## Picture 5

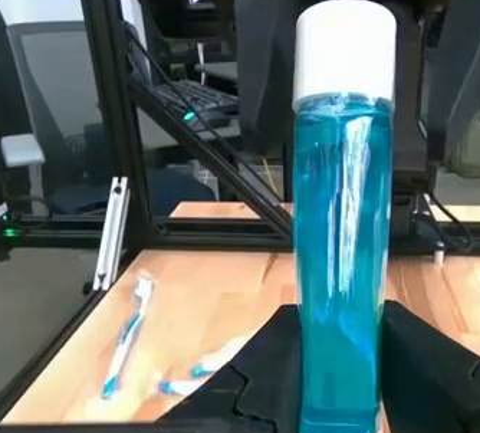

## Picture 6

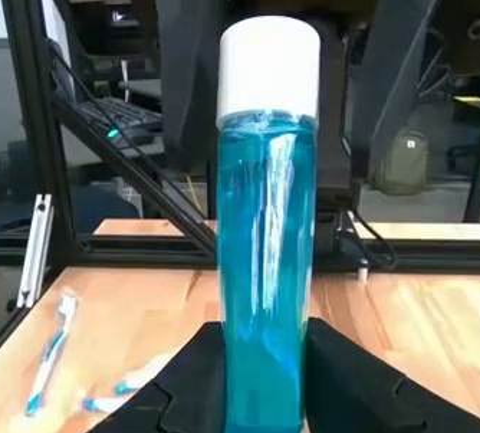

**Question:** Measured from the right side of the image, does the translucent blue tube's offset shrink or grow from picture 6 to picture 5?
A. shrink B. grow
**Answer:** A

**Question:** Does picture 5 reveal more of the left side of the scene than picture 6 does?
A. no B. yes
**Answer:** B

